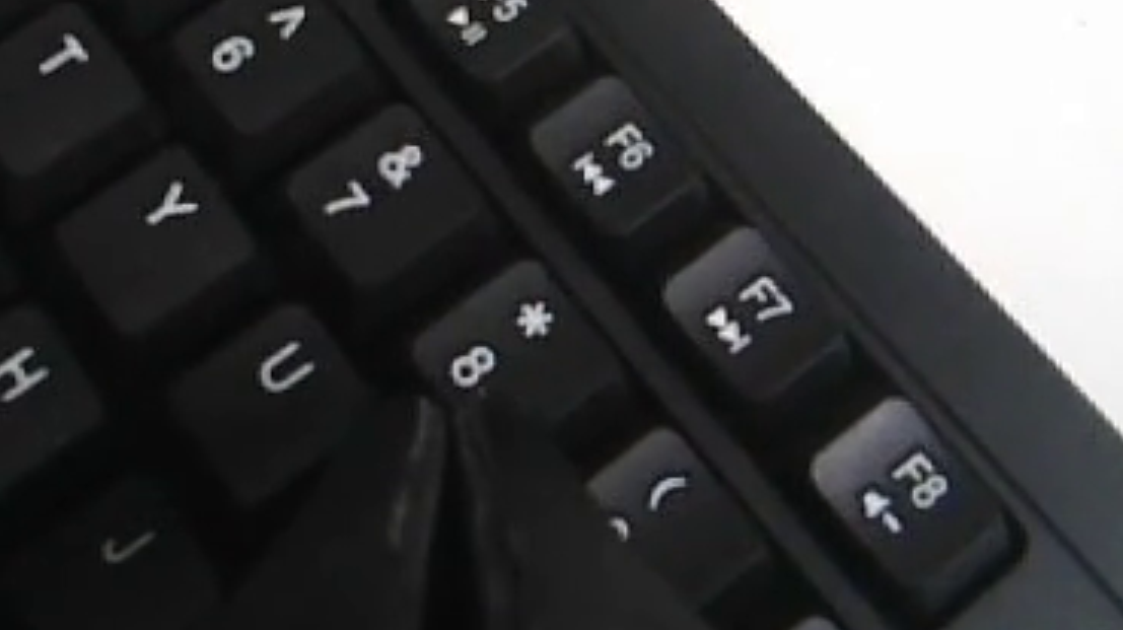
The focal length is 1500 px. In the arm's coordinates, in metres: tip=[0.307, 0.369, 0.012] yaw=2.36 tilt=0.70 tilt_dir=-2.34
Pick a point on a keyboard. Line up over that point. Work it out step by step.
Keyboard: pixel (34, 65)
Spot straight below the gripper: (445, 587)
Error right in the image ~ -0.038 m
Error up in the image ~ 0.047 m
Image right, in the arm's axes = (cos(yaw), sin(yaw)) = (cos(2.36), sin(2.36)) = (-0.710, 0.704)
Image up, in the arm's axes = (-sin(yaw), cos(yaw)) = (-0.704, -0.710)
Move = error right * image right + error up * image up = -0.038 * (-0.710, 0.704) + 0.047 * (-0.704, -0.710) = (-0.006, -0.060) m
Target = tip + move = (0.307, 0.369) + (-0.006, -0.060) = (0.301, 0.309) m
Distance to move = sqrt((-0.006)**2 + (-0.060)**2) = 0.060 m
Lined up already (within 0.02 m)? 0.060 >= 0.02, so no
